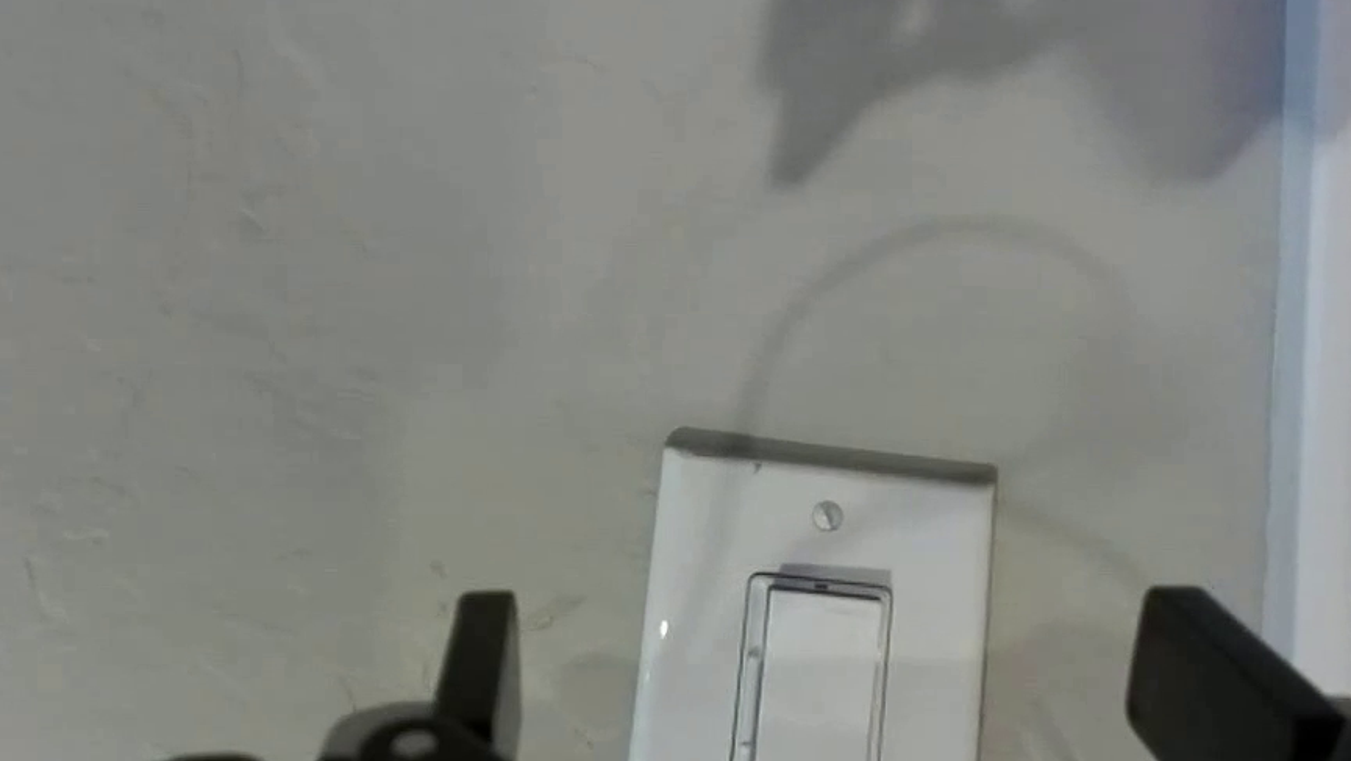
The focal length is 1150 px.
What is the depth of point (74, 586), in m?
0.271
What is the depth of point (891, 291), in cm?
28.3
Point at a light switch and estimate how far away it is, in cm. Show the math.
Pixel: (816, 685)
Edge pixels: (641, 650), (981, 687)
Size in the image = sqrt((981 - 641)**2 + (687 - 650)**2) = 342 px
True size ~ 7.9 cm
Depth = focal length * true size / size in the image = 1150 * 7.9 / 342 = 26.6 cm
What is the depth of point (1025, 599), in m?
0.274
